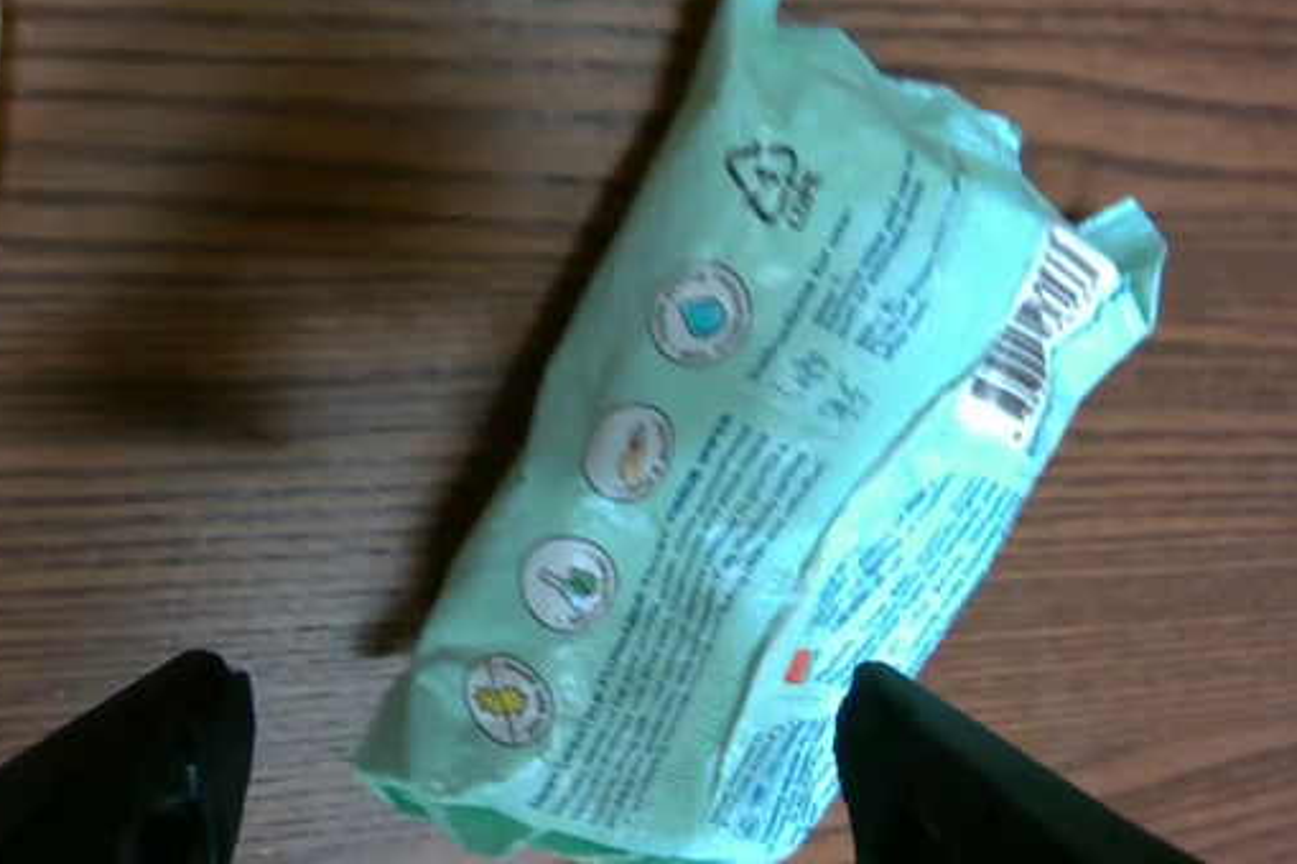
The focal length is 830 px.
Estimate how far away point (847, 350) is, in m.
0.104
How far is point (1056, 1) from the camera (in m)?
0.117
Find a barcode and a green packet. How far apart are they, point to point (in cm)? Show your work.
Barcode: pixel (1074, 279), depth ≈ 11.2 cm
Green packet: pixel (857, 319), depth ≈ 10.3 cm
Gap in the image plane ≈ 3.4 cm
Depth gap = 11.2 − 10.3 = 0.9 cm
Distance = √(gap in the image plane² + depth gap²) = √(3.4² + 0.9²) = 3.5 cm
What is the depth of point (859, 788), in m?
0.091
